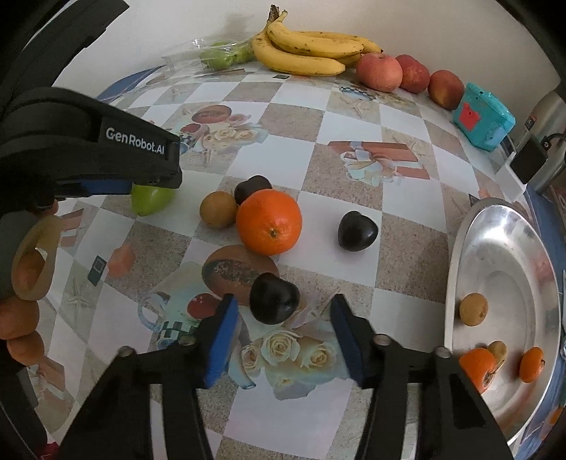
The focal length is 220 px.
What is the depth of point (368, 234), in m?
0.127
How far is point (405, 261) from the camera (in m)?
0.139
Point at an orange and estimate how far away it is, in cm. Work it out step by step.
Position in the image: (268, 219)
Opposite edges: (269, 189), (269, 255)
Apparent span = 255 - 189 = 66 px
True span ≈ 3.8 cm
Distance = focal length * true span / apparent span = 220 * 3.8 / 66 = 12.7 cm
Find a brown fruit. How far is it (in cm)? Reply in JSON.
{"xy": [219, 208], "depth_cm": 13.7}
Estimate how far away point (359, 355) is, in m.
0.070
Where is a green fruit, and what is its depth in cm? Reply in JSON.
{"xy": [148, 198], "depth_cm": 13.6}
